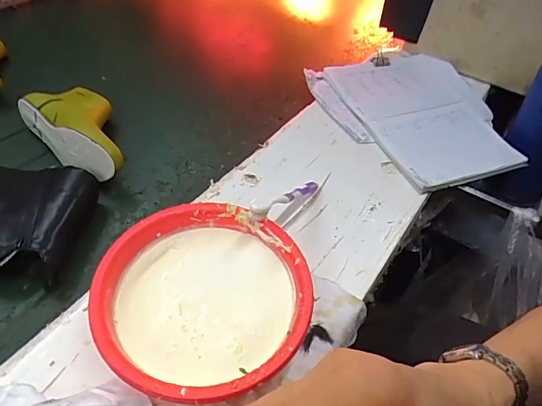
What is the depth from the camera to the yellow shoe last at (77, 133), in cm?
60.5
